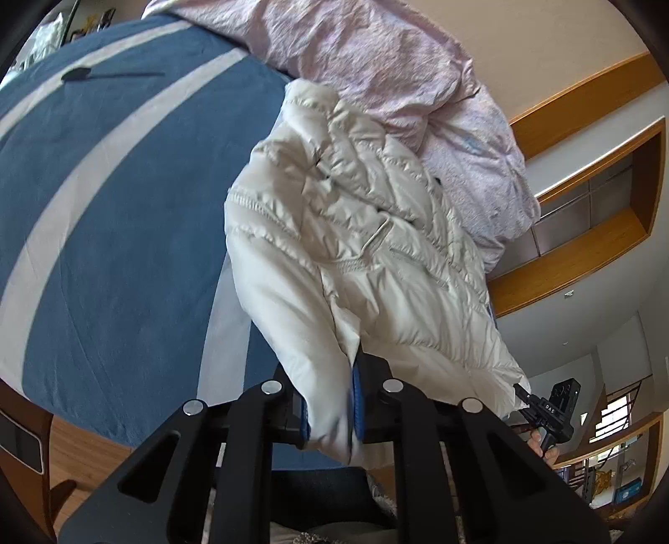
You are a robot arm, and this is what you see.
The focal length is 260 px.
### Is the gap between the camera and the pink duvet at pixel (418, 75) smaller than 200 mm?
No.

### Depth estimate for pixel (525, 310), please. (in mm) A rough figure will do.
Approximately 1490 mm.

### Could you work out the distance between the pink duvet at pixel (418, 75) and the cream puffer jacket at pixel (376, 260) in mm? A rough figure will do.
Approximately 441 mm.

